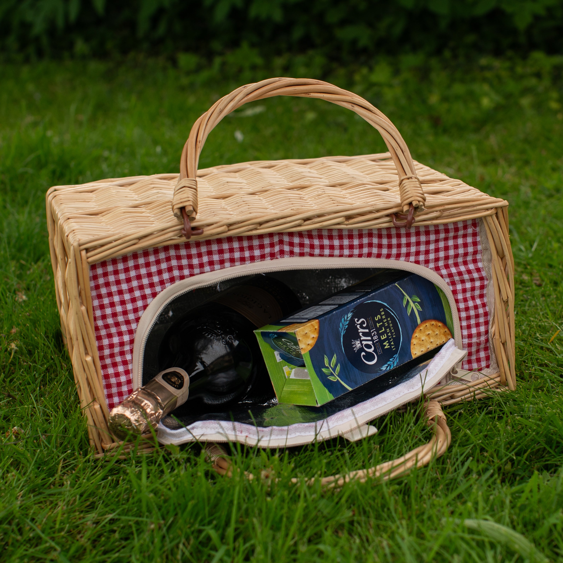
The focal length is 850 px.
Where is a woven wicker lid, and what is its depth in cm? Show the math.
Position in the image: (263, 189)
Edges: (50, 206), (503, 200)
Span in the image = sqrt((503 - 50)^2 + (206 - 200)^2) = 453 px
True span ≈ 36.3 cm
Depth = focal length * true span / span in the image = 850 * 36.3 / 453 = 68.1 cm
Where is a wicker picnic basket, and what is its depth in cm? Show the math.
Position in the image: (273, 227)
Edges: (53, 250), (509, 243)
Span in the image = sqrt((509 - 53)^2 + (250 - 243)^2) = 456 px
True span ≈ 36.2 cm
Depth = focal length * true span / span in the image = 850 * 36.2 / 456 = 67.5 cm
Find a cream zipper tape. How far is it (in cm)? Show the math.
Position in the image: (276, 267)
Edges: (145, 310), (431, 269)
Span in the image = sqrt((431 - 145)^2 + (310 - 269)^2) = 289 px
True span ≈ 22.5 cm
Depth = focal length * true span / span in the image = 850 * 22.5 / 289 = 66.2 cm
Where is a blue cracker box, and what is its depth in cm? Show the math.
Position in the image: (356, 337)
Edges: (268, 371), (447, 300)
Span in the image = sqrt((447 - 268)^2 + (371 - 300)^2) = 193 px
True span ≈ 15.8 cm
Depth = focal length * true span / span in the image = 850 * 15.8 / 193 = 69.6 cm
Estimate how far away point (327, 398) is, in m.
0.678
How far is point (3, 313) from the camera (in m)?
0.815
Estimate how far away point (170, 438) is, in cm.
64.6
